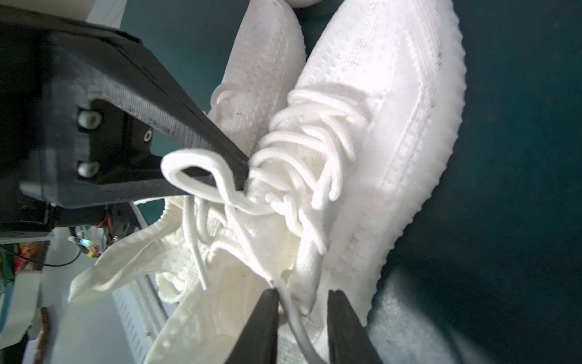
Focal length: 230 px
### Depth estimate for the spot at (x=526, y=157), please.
Looks like 0.112 m.

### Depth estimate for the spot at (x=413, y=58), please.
Looks like 0.109 m.

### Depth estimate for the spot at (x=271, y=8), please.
Looks like 0.180 m.

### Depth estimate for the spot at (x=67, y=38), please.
Looks like 0.084 m.

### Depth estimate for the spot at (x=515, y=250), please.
Looks like 0.112 m.

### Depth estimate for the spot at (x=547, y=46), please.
Looks like 0.112 m.

